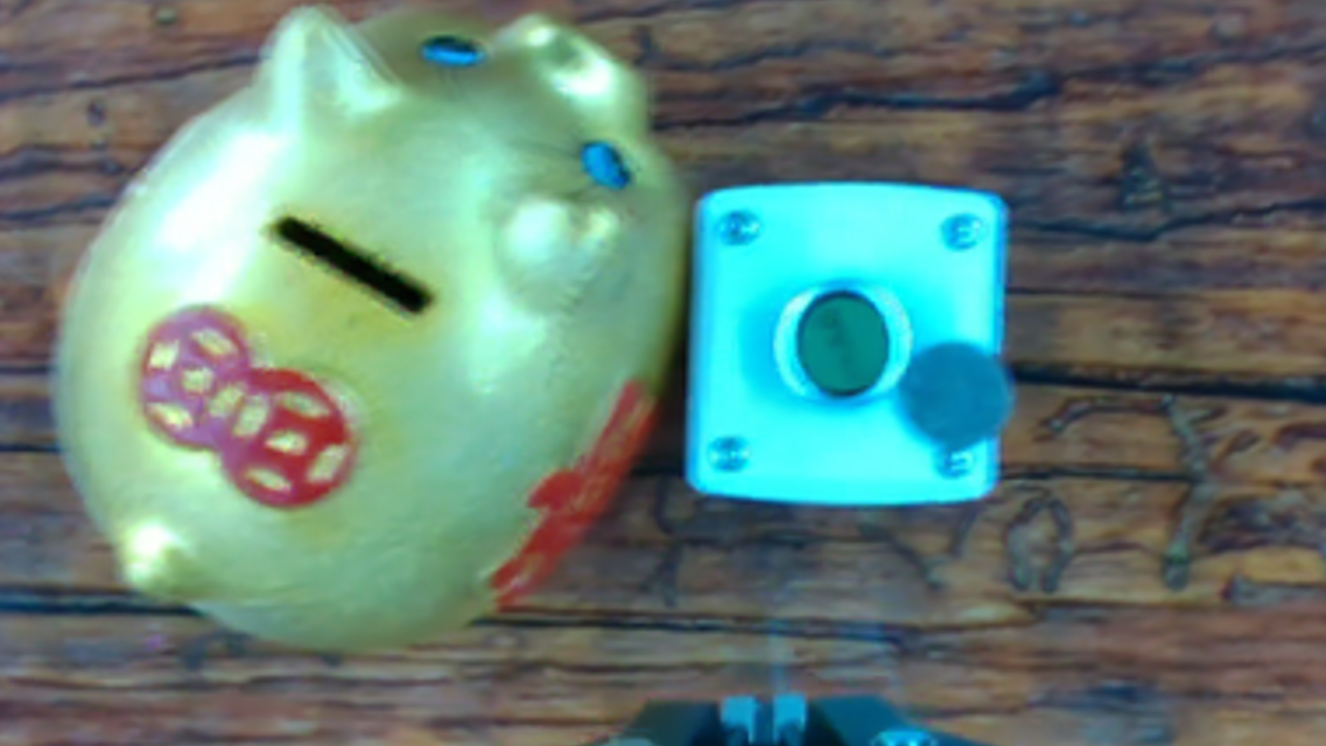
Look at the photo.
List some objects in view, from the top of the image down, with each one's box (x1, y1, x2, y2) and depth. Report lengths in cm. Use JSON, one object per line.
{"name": "gold piggy bank", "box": [52, 11, 686, 651], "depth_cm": 32.7}
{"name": "white push button box", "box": [686, 182, 1008, 508], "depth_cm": 35.8}
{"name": "gray round disc", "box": [896, 343, 1015, 452], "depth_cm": 36.5}

